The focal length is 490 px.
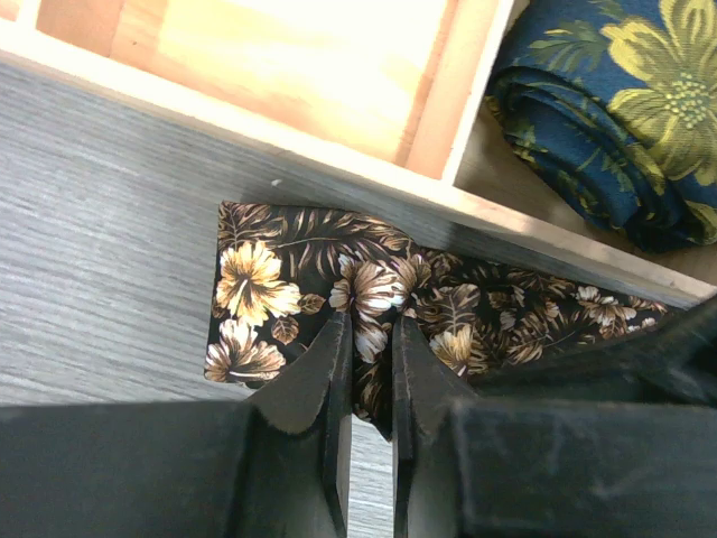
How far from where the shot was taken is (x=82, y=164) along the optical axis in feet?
0.540

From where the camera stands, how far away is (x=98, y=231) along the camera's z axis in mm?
169

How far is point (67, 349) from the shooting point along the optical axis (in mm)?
173

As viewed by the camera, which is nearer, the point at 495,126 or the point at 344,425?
the point at 344,425

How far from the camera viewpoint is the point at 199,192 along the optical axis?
0.172 metres

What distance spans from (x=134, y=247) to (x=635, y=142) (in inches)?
6.34

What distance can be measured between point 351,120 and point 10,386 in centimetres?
15.2

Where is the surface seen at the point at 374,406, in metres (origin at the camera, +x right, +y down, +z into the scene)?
(0.005, 0.039, 0.136)

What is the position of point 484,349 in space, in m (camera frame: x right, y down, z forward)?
(0.044, 0.028, 0.167)

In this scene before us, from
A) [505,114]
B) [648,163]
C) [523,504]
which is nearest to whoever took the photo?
[523,504]

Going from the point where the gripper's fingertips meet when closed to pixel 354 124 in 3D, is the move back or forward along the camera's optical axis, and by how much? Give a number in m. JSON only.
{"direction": "forward", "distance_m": 0.024}

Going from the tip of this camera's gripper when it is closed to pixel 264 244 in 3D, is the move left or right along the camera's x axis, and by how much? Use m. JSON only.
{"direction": "left", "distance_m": 0.031}

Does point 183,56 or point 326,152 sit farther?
point 183,56

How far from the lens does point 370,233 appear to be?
146mm

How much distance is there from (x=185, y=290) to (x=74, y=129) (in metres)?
0.064

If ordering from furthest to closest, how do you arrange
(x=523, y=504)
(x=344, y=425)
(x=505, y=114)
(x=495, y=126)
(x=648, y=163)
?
(x=495, y=126), (x=505, y=114), (x=648, y=163), (x=344, y=425), (x=523, y=504)

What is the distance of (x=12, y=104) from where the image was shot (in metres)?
0.159

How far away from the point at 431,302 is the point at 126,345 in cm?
11.1

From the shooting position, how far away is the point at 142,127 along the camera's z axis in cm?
16.6

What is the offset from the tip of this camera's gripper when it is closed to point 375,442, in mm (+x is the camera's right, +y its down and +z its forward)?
(4, 53, 50)

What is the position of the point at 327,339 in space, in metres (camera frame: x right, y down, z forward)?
(-0.008, 0.018, 0.124)

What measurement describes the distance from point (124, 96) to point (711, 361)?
144 mm

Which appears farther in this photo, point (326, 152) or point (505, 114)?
point (505, 114)

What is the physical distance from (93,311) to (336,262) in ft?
0.307

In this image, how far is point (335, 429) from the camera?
0.088 meters

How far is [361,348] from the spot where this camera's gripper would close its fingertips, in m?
0.013

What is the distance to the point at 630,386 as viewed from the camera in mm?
99
